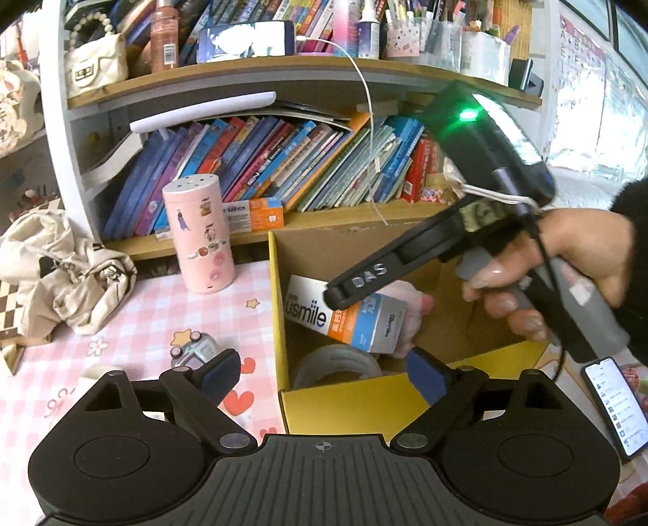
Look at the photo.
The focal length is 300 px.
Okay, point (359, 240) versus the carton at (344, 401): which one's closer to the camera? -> carton at (344, 401)
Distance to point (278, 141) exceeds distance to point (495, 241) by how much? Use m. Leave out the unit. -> 0.325
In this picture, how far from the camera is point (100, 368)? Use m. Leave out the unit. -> 0.282
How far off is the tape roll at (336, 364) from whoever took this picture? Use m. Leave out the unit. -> 0.313
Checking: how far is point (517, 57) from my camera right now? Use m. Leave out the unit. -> 0.411
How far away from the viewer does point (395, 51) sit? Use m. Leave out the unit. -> 0.409
